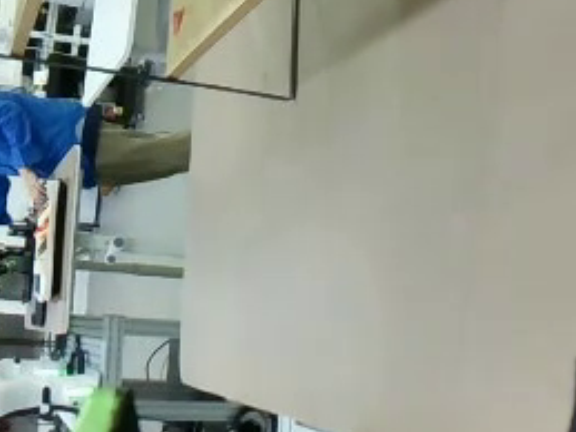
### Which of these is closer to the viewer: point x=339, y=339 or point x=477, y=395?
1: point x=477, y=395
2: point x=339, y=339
1

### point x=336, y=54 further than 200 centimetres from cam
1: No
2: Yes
1

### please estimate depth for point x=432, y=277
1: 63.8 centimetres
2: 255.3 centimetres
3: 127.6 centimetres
1

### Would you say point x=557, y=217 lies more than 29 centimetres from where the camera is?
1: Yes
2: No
1

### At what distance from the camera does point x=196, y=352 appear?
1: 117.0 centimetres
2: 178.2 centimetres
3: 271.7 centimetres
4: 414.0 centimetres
1

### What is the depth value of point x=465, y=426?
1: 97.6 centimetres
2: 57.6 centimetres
2

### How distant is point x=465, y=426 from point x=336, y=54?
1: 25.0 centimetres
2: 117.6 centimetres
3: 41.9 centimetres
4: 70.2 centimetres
3

